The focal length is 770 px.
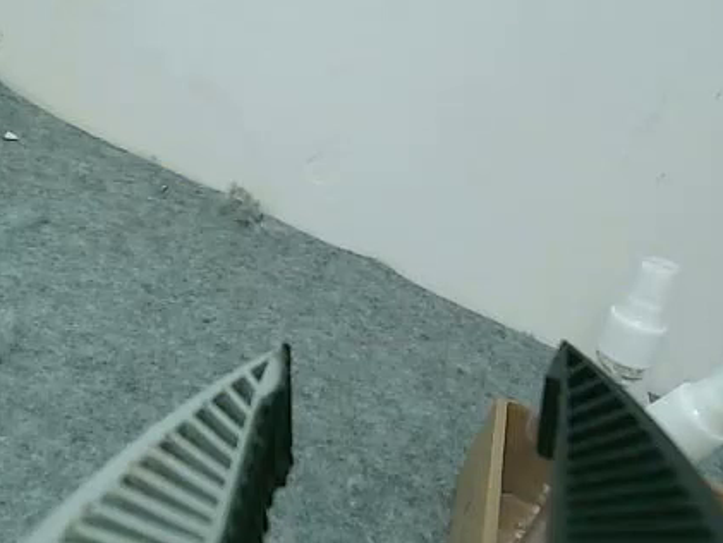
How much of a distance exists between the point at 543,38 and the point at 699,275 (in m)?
0.192

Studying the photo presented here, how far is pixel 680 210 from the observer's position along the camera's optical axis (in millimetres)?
505

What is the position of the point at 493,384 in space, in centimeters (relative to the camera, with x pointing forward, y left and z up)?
(52.5, -8.9, -7.6)

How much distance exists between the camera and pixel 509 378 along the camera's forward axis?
1.757 ft

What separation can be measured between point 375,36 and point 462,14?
63 mm

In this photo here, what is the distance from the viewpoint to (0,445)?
370 mm

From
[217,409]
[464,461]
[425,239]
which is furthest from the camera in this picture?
[425,239]

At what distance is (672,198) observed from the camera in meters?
0.504

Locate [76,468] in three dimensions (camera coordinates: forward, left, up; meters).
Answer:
(0.371, 0.134, -0.092)

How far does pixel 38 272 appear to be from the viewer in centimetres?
47.1

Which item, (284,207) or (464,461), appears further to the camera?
(284,207)

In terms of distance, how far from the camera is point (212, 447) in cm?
10.6

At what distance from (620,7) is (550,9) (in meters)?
0.042

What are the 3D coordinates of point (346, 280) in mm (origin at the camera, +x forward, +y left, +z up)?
(564, 11, -7)

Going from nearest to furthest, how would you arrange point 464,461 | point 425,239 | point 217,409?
1. point 217,409
2. point 464,461
3. point 425,239

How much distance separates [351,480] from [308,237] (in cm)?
22.9

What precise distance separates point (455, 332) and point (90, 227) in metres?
0.262

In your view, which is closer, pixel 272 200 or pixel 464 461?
pixel 464 461

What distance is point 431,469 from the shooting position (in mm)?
443

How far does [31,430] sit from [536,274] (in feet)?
1.147

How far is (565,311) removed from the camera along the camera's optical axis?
0.573 m

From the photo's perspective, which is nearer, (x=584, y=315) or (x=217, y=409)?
(x=217, y=409)

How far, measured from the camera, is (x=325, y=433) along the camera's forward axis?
440 mm
